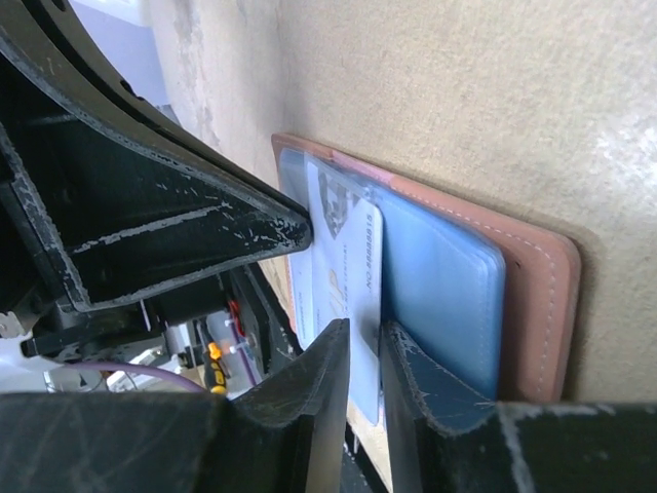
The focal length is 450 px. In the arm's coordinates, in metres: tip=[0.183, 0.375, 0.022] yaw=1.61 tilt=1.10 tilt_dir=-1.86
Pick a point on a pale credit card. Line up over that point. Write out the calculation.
Pale credit card: at (341, 279)
Spot straight below the gripper: (366, 330)
Error right in the image ~ -0.020 m
Error up in the image ~ 0.008 m
Image right, in the arm's axes = (cos(yaw), sin(yaw)) = (cos(1.61), sin(1.61)) = (-0.039, 0.999)
Image up, in the arm's axes = (-sin(yaw), cos(yaw)) = (-0.999, -0.039)
Move = error right * image right + error up * image up = -0.020 * (-0.039, 0.999) + 0.008 * (-0.999, -0.039) = (-0.007, -0.020) m
Goal = tip + move = (0.183, 0.375) + (-0.007, -0.020) = (0.176, 0.355) m
Length of the move = sqrt((-0.007)**2 + (-0.020)**2) = 0.021 m
Lined up before moving (within 0.02 m)? 0.021 >= 0.02, so no
